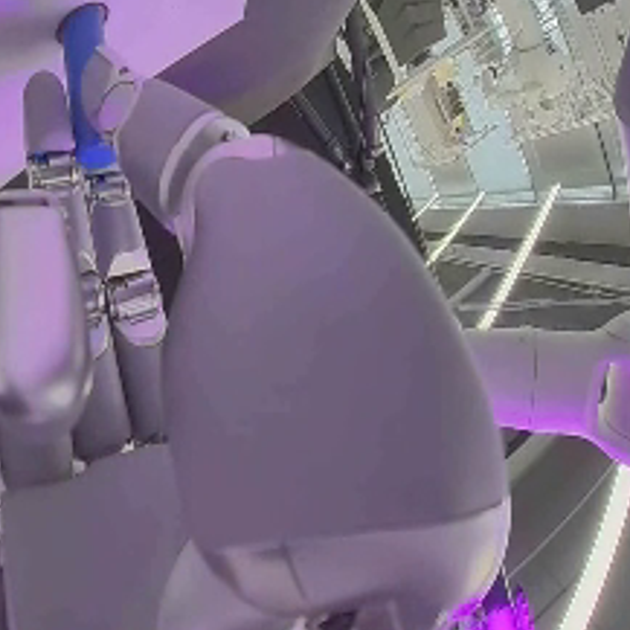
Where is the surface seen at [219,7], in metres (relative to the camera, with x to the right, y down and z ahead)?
(-0.048, -0.138, 0.187)

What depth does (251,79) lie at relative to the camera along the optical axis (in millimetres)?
380

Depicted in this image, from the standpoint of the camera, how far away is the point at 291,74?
0.48 meters

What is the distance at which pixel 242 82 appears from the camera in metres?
0.36

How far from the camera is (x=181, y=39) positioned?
0.620 feet

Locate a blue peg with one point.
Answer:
(85, 50)

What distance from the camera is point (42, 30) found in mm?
98

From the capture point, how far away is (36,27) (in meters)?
0.09

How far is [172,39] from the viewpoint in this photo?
0.596 ft

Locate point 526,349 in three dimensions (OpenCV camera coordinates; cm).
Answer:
(23.2, 3.8, 41.5)

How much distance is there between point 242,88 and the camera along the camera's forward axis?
1.267 feet
